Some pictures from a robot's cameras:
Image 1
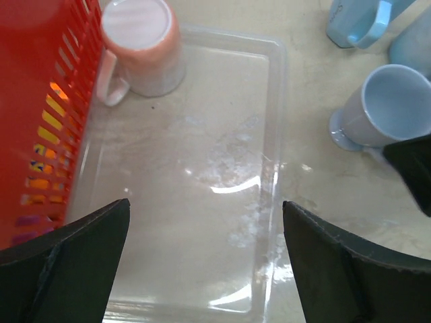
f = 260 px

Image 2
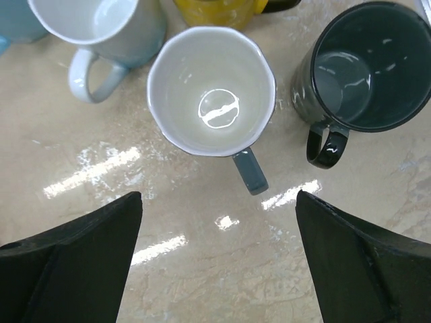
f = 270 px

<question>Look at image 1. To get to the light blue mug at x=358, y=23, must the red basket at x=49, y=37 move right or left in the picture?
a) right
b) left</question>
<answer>a</answer>
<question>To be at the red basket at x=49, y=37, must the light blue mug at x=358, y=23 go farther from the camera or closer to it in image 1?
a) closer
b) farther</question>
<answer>a</answer>
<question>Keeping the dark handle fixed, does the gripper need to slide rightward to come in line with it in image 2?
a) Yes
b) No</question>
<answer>a</answer>
